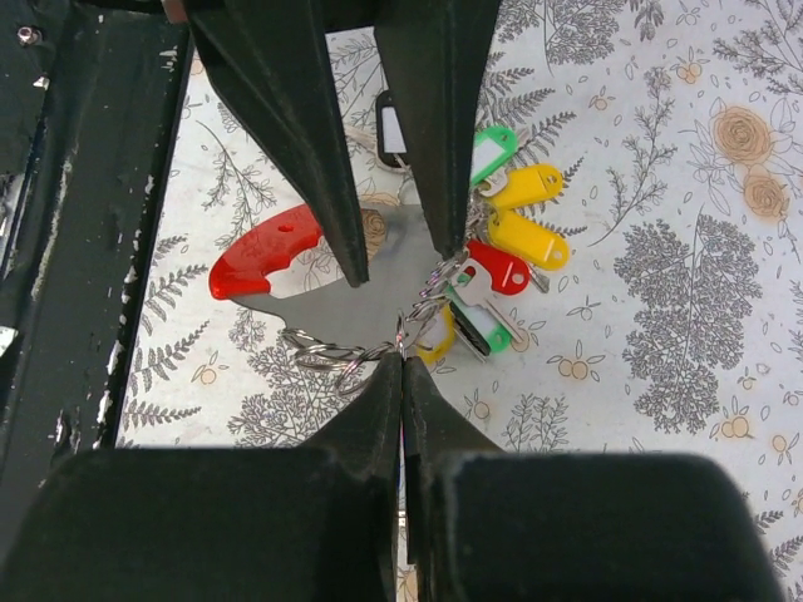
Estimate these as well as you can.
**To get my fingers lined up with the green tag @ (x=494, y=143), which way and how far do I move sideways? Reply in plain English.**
The left/right displacement of the green tag @ (x=494, y=143) relative to the tool tip is 5 cm to the right.

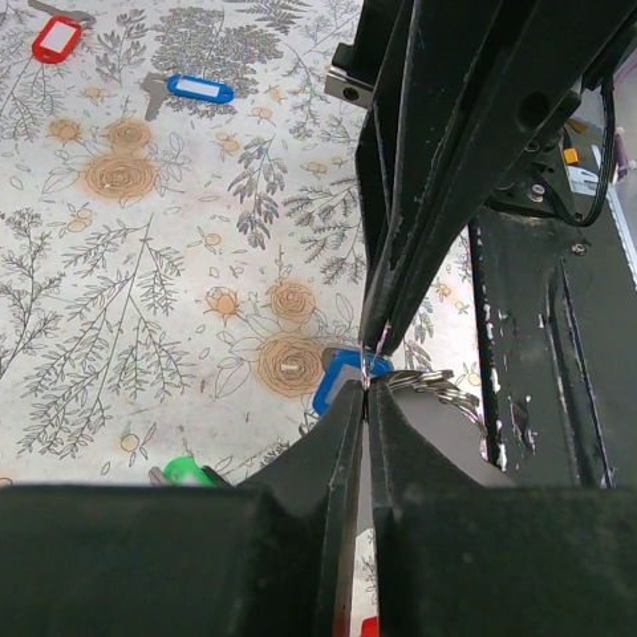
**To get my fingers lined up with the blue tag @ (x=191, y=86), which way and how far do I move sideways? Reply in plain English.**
The left/right displacement of the blue tag @ (x=191, y=86) relative to the tool tip is 13 cm to the left.

